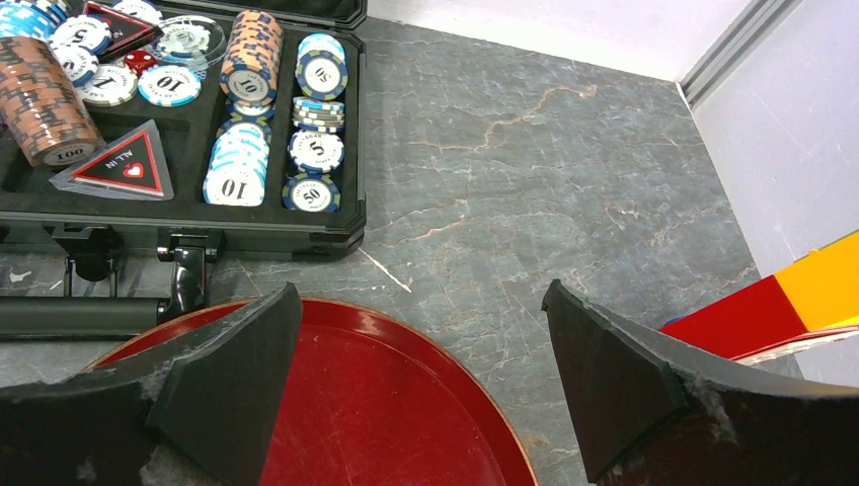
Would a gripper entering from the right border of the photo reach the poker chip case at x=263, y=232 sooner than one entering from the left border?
No.
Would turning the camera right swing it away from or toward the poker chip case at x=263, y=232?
Away from.
